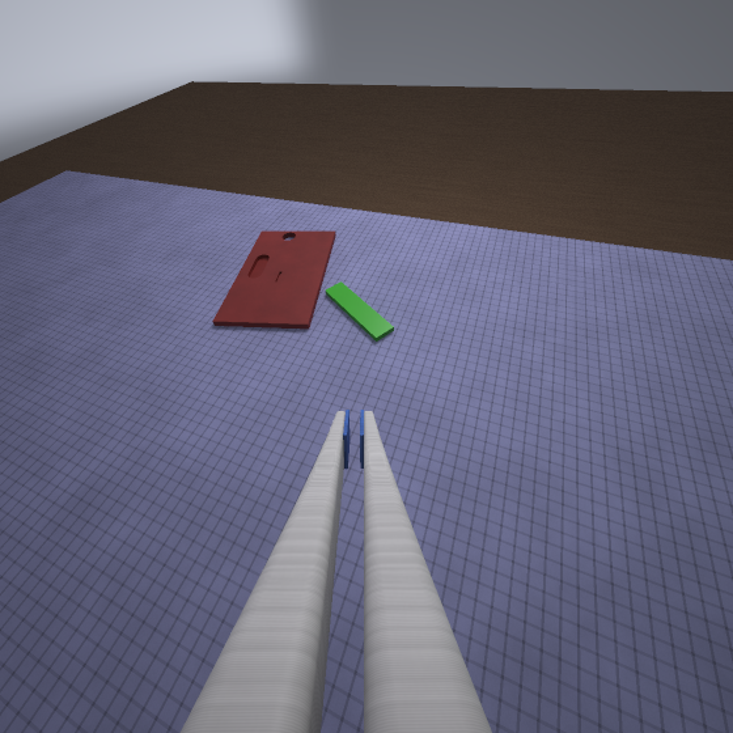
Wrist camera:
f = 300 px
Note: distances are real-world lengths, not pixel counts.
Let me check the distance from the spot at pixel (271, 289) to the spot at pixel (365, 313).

5.5 inches

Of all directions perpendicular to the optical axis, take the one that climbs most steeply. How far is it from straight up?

54 degrees

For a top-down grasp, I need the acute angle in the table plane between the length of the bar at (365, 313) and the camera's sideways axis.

53 degrees

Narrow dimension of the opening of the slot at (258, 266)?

0.8 inches

